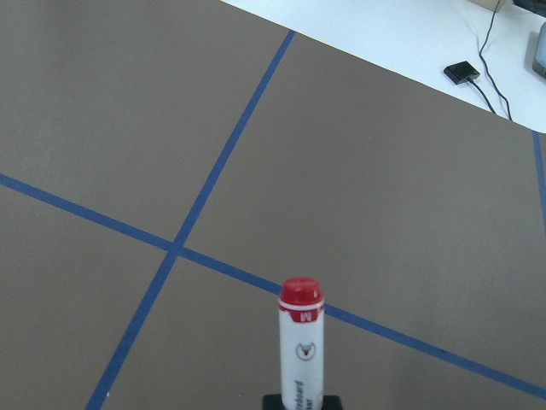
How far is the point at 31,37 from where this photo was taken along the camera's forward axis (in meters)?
0.477

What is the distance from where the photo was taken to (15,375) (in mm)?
295

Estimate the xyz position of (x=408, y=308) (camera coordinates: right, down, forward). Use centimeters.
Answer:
(13.4, 10.1, 39.4)

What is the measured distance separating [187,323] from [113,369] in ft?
0.215

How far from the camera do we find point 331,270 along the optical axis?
0.398m

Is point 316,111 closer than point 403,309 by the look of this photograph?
No

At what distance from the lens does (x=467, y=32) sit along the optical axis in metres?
0.929

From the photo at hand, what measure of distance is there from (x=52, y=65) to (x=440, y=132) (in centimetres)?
49.9

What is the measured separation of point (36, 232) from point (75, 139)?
111 millimetres

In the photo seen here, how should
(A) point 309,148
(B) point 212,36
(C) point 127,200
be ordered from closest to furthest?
(C) point 127,200 < (A) point 309,148 < (B) point 212,36

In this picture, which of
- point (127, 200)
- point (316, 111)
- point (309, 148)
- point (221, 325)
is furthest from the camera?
point (316, 111)

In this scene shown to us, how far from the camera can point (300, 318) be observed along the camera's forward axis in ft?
0.528

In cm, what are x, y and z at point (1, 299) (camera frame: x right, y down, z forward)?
(-22.1, 7.5, 32.0)

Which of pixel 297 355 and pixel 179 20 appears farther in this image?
pixel 179 20

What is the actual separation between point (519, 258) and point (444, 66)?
0.524 meters

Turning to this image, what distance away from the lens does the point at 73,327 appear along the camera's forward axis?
1.052ft

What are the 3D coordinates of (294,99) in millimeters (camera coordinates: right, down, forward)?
(28, -140, 518)

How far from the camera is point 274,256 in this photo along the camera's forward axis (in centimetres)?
39.2

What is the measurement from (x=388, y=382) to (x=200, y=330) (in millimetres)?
173

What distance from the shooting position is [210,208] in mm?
405

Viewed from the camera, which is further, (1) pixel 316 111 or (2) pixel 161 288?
(1) pixel 316 111

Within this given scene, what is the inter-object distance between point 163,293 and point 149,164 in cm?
14.2

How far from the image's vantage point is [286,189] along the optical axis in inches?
17.27
